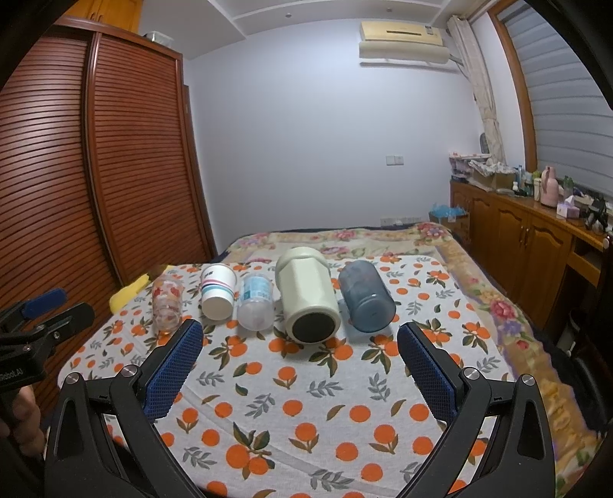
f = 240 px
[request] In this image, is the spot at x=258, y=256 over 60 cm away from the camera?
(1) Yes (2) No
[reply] (1) Yes
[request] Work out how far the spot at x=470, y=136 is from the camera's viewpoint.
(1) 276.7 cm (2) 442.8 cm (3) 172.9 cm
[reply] (3) 172.9 cm
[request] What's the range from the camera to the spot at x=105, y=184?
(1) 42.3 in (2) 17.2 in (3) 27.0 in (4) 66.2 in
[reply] (3) 27.0 in
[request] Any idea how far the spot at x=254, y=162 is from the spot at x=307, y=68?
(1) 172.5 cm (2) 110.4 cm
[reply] (2) 110.4 cm
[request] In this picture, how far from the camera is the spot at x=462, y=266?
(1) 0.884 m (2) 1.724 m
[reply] (1) 0.884 m
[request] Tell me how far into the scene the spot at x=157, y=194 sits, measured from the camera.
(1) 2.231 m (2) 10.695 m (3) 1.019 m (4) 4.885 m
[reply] (3) 1.019 m
